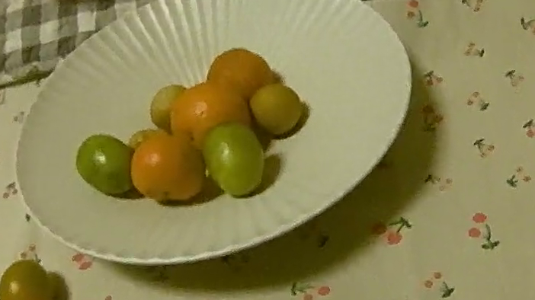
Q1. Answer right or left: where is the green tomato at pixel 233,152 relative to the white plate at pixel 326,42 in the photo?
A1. Left

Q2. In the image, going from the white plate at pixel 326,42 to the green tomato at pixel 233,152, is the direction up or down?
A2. Down

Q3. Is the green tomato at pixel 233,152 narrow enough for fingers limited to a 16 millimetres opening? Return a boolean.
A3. False

